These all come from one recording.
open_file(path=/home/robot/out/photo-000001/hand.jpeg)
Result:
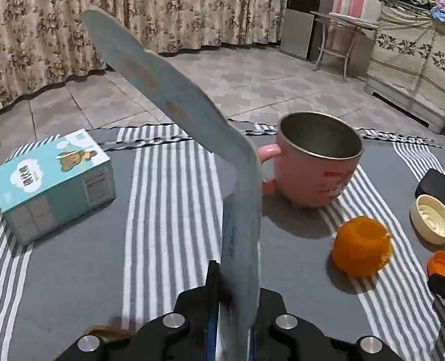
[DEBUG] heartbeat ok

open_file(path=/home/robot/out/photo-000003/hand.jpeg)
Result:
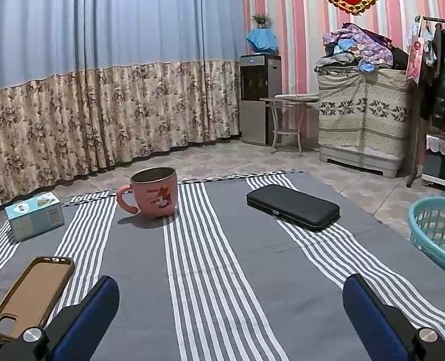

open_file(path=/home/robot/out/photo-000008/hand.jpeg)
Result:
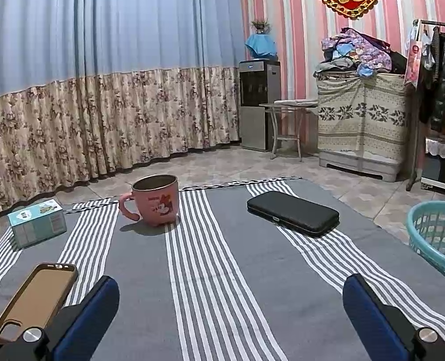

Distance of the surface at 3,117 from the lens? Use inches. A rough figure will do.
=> 64
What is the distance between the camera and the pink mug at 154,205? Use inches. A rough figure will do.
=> 17
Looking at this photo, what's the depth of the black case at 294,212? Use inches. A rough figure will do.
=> 17
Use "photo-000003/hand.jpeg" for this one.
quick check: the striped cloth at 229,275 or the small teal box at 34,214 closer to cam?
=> striped cloth
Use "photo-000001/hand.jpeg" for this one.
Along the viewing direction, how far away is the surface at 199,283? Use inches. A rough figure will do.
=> 7
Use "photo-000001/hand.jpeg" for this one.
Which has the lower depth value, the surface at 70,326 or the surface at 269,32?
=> surface at 70,326
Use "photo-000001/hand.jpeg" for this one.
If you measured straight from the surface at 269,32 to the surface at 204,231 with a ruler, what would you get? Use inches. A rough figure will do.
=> 115
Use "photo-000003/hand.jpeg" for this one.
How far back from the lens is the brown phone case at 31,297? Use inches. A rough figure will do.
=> 10
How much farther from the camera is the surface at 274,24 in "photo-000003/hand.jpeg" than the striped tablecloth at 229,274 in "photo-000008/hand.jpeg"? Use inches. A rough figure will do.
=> 96
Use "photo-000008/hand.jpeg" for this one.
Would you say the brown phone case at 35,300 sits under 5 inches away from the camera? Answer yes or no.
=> no
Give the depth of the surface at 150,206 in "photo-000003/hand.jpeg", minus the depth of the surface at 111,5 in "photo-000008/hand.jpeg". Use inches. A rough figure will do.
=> -62
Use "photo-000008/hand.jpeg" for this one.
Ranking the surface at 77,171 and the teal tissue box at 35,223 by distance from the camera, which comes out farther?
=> surface at 77,171
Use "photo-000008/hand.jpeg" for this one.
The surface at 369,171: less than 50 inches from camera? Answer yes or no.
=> no
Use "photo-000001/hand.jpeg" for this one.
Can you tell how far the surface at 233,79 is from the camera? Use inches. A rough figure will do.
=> 72
